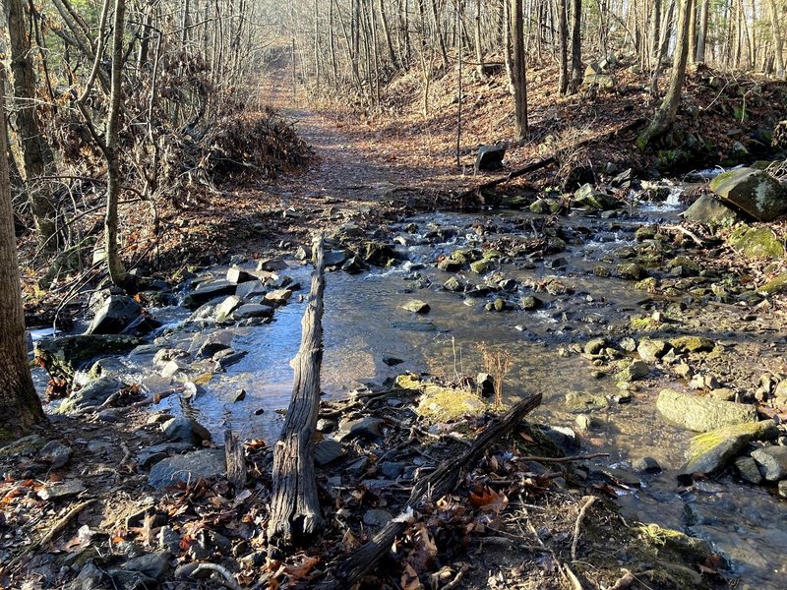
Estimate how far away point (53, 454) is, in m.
4.14
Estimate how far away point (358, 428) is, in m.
4.62
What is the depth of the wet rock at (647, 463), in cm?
467.6
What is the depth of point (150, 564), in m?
2.97
